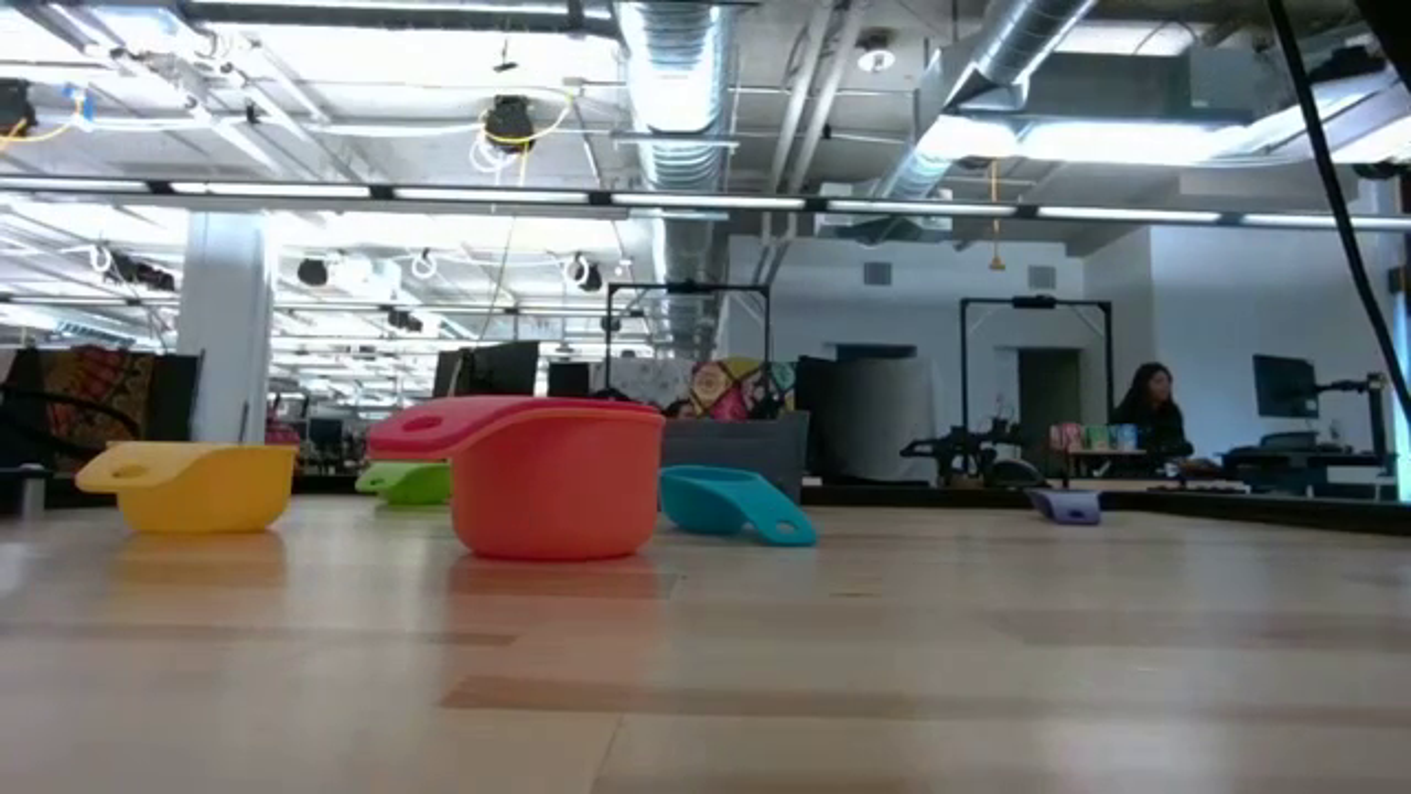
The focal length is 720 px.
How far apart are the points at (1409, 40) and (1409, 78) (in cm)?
1.9
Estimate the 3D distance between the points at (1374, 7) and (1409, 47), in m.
0.025
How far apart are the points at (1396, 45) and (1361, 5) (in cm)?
2.5
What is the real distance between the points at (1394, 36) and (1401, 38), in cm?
0.3
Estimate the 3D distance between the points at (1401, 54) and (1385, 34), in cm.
1.2
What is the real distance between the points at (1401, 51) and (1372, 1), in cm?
2.8
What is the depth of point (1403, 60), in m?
0.333
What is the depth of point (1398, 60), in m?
0.334
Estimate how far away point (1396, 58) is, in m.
0.334
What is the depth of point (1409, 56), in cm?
33.0
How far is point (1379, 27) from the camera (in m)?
0.330
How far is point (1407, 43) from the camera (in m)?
0.327
